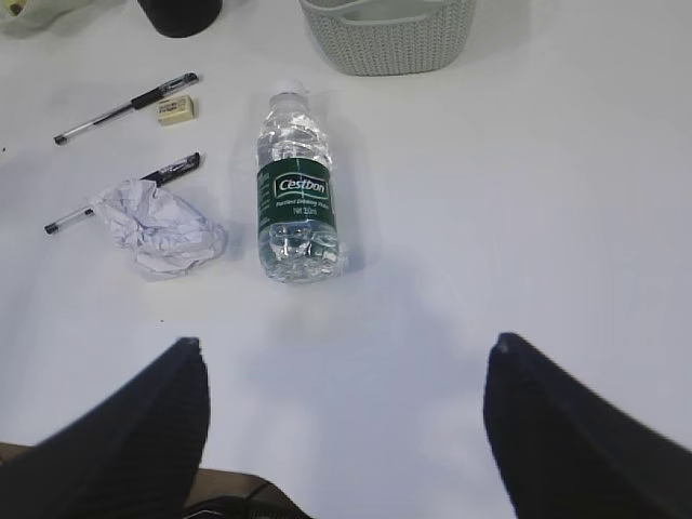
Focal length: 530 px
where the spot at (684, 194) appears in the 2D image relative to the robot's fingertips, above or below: above
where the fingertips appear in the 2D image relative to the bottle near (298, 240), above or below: below
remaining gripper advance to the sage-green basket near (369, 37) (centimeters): 35.9
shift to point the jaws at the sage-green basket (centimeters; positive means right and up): (2.8, 4.4)
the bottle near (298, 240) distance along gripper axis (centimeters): 24.4
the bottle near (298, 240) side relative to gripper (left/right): left
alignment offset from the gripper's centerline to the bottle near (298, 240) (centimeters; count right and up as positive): (-2.7, -8.4)
